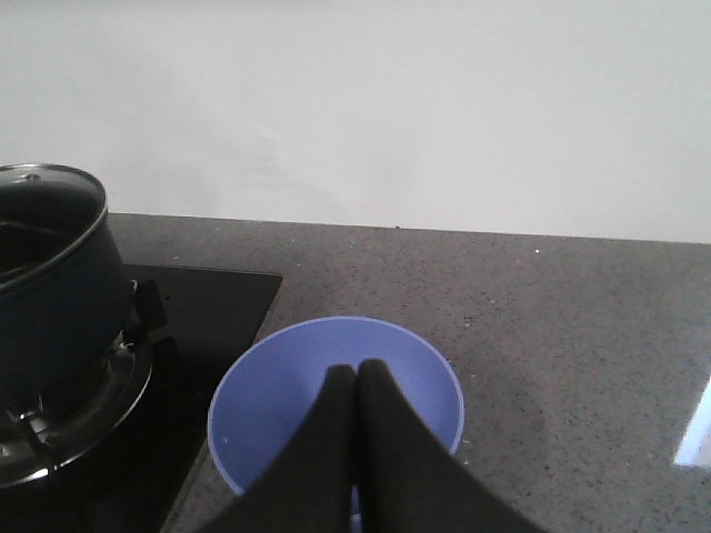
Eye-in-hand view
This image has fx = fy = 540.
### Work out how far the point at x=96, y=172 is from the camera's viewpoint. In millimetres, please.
633 millimetres

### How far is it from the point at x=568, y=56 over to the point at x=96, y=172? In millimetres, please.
515 millimetres

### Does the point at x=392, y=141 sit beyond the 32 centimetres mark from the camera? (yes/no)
Yes

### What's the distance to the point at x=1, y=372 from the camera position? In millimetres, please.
322 millimetres

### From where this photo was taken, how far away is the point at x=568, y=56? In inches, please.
18.2 inches

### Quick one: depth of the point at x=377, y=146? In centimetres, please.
54.7 centimetres

